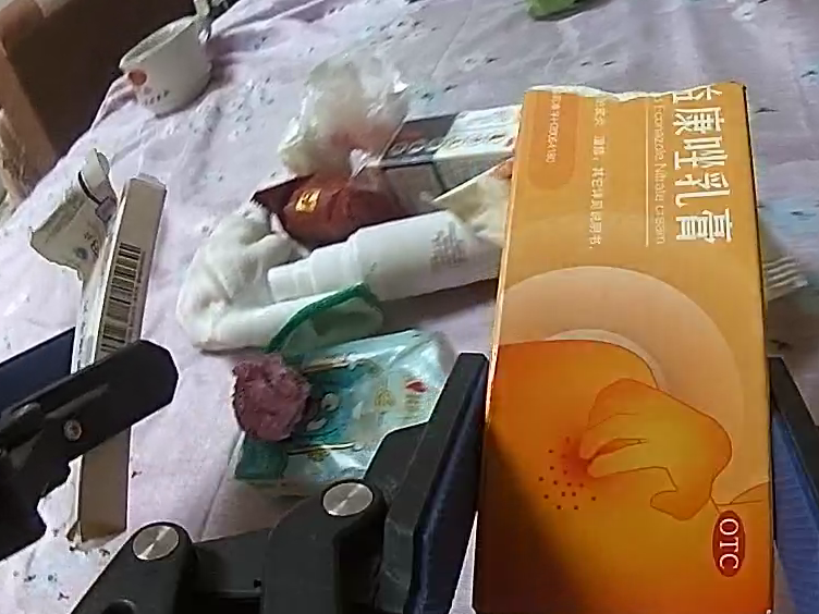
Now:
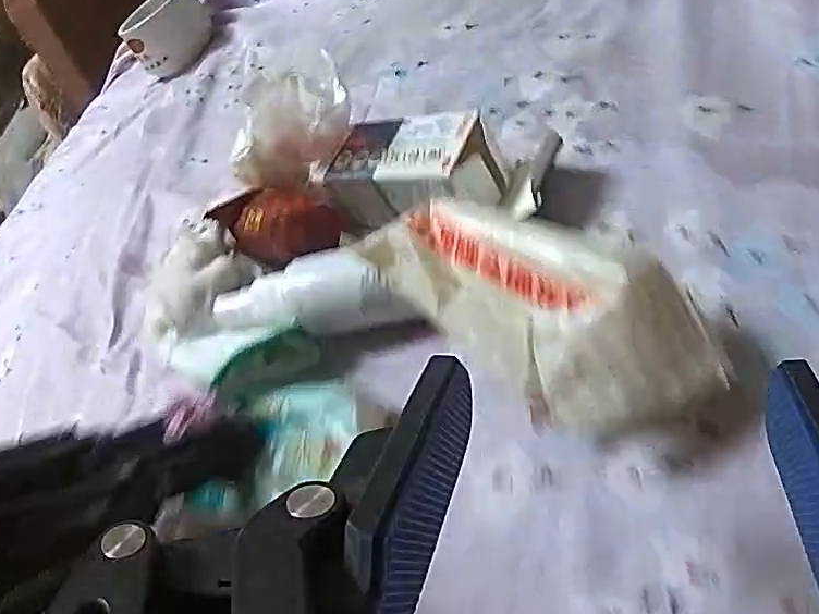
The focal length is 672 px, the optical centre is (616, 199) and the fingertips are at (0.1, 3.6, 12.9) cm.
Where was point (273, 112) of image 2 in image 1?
[331, 101]
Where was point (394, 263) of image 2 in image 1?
[480, 216]
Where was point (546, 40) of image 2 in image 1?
[569, 67]
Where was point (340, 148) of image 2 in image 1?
[394, 139]
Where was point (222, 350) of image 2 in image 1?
[279, 315]
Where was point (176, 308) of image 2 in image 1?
[225, 279]
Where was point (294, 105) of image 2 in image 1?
[355, 92]
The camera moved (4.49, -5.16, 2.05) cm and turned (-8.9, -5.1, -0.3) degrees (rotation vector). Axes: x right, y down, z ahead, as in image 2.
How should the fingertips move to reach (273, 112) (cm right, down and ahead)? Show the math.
Match in image 1: (331, 101)
Lens distortion: too large to triangulate
Depth ≈ 25.8 cm
Right of the camera ≈ -14.6 cm
Down from the camera ≈ -3.7 cm
Offset = (right, down, depth) − fingertips = (-14.6, -3.7, 25.8) − (0.1, 3.6, 12.9) = (-14.7, -7.3, 12.9) cm
Is that point where the fingertips would close? no
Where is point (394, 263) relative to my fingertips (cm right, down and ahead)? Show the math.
Match in image 1: (480, 216)
Lens distortion: small
Without the rotation = (480, 216) rotated by (8.9, 5.1, 0.3) degrees = (541, 111)
Disparity in y = 111 − 263 = -152 px
Pixels from centre = 111 − 199 = -88 px
Depth = (focal length × move down − pixels from centre × move ahead) / disparity = (672 × (-5.16) − (-88) × 2.05) / (-152) = (-3467.52 − (-180.4)) / (-152) = -3287.12 / (-152) = 21.6 cm
Right of the camera ≈ -7.4 cm
Down from the camera ≈ 2.2 cm
Offset = (right, down, depth) − fingertips = (-7.4, 2.2, 21.6) − (0.1, 3.6, 12.9) = (-7.5, -1.4, 8.7) cm
Is that point where the fingertips would close? no
